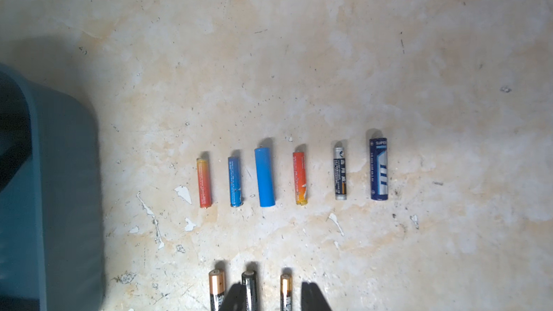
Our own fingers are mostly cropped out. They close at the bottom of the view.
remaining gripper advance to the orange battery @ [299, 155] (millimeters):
123
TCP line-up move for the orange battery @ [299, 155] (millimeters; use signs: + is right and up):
[30, 2]
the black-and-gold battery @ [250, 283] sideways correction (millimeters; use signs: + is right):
-12
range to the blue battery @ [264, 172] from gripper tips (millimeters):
119
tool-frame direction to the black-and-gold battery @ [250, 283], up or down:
down
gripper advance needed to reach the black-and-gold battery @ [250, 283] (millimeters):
79
